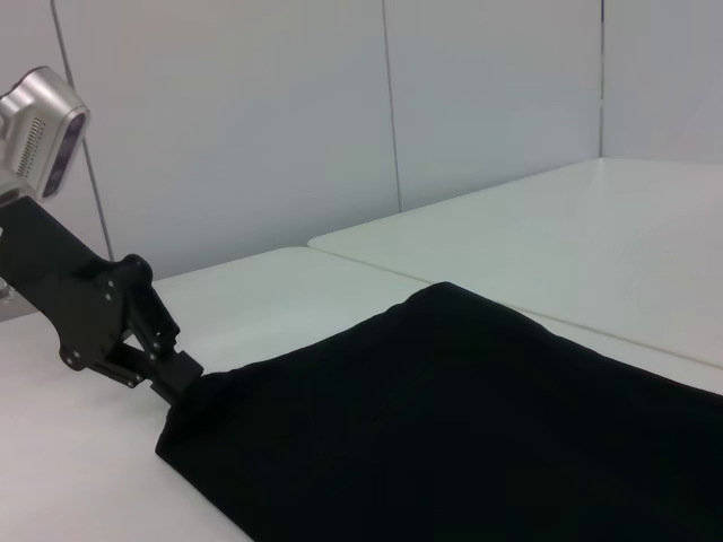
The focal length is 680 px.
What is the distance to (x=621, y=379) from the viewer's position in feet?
1.381

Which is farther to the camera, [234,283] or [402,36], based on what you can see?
[402,36]

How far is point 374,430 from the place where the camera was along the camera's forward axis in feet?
1.266

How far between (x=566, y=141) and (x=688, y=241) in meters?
0.463

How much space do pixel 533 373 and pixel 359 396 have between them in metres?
0.113

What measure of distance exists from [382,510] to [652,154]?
91.8 cm

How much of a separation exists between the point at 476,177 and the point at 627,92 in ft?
0.929

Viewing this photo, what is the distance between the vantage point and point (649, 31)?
1.016m

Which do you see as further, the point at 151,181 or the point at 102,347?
the point at 151,181

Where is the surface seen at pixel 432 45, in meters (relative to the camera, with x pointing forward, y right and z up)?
(0.928, 0.086, 0.306)

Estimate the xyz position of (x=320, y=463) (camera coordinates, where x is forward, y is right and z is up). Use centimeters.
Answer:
(36.1, -2.5, -10.1)

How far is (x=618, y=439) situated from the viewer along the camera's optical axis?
360mm

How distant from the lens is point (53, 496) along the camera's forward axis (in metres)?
0.368

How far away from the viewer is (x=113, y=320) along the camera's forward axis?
41.7 centimetres

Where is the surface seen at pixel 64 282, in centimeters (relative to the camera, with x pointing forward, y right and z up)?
(41.6, -18.3, -0.6)

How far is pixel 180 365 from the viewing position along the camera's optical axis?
0.440 meters

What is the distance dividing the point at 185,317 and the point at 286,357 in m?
0.168

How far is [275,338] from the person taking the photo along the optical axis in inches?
21.64

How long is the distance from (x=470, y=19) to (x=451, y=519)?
794mm

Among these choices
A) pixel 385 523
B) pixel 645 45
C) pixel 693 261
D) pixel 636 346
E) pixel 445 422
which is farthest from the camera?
pixel 645 45

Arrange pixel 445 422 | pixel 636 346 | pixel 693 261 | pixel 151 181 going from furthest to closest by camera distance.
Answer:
pixel 151 181 > pixel 693 261 > pixel 636 346 > pixel 445 422

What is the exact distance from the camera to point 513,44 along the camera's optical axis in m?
1.000

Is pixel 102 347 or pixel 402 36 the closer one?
pixel 102 347
